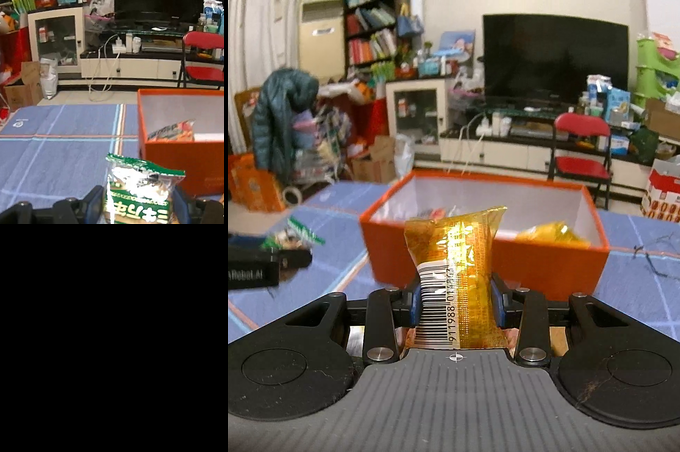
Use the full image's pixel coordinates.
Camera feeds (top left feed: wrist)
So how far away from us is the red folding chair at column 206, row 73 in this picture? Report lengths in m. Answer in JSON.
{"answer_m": 1.251}
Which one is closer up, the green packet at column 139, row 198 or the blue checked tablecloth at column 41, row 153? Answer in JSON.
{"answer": "green packet"}
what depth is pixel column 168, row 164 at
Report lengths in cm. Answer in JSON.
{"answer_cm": 26.2}
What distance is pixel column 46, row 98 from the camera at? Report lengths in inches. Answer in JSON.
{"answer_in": 64.3}
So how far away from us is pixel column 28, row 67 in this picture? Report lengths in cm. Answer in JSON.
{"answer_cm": 149.1}
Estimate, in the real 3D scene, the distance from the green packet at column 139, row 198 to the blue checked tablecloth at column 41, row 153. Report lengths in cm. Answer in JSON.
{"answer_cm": 33.7}
